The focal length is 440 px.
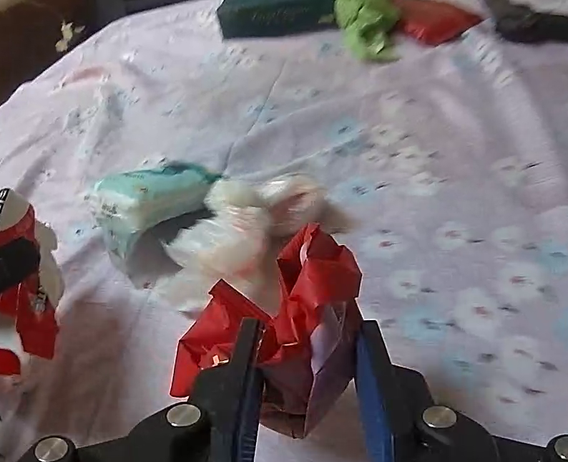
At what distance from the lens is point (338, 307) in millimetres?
112

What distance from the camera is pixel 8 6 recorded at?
52.18 inches

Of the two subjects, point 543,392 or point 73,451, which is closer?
point 73,451

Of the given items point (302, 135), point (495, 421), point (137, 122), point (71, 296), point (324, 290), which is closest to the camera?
point (324, 290)

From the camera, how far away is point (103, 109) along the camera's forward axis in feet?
1.387

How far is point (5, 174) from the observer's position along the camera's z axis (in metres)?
0.384

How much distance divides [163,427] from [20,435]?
0.165m

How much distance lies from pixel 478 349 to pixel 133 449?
0.151 metres

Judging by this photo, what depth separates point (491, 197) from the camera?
23.4cm

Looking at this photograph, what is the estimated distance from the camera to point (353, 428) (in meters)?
0.161

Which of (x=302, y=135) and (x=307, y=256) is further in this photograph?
(x=302, y=135)

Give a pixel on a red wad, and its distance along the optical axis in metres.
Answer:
(291, 296), 0.116 metres

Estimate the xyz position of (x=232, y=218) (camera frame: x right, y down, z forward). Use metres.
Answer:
(-0.024, -0.006, 0.205)

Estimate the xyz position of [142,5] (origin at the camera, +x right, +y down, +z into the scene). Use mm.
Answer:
(-586, -909, 1555)

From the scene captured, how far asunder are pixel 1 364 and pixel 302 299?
133 millimetres

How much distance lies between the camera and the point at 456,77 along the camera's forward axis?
335 mm

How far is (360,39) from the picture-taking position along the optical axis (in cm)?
38.9

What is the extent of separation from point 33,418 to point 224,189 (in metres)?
0.157
